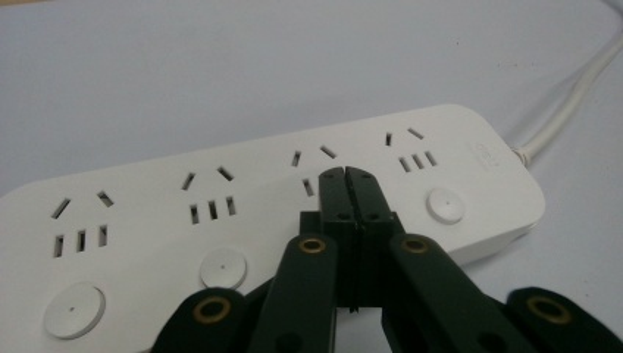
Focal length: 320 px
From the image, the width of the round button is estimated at 0.6 inches.
